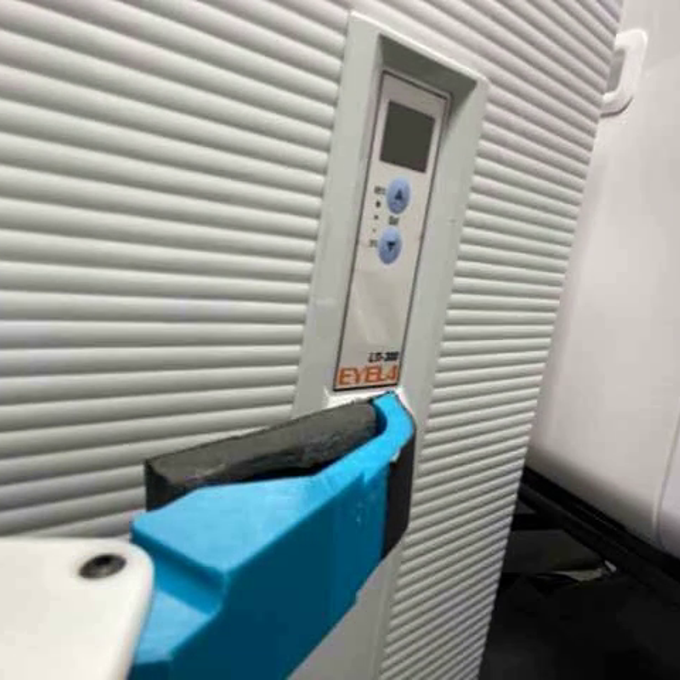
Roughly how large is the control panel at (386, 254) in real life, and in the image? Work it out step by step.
Physical span ≈ 11.5 cm
Opposite edges: (363, 388), (416, 85)
Span in pixels = √((416 − 363)² + (388 − 85)²) = 308 px
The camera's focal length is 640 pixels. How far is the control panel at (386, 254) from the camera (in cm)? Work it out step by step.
Distance from the camera = focal length × physical span ÷ span in pixels = 640 × 11.5 ÷ 308 = 23.9 cm
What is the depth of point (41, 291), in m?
0.163
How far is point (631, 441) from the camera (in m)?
0.348
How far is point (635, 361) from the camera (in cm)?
34.7
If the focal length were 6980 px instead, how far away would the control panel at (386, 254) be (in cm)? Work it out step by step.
Distance from the camera = focal length × physical span ÷ span in pixels = 6980 × 11.5 ÷ 308 = 260.6 cm
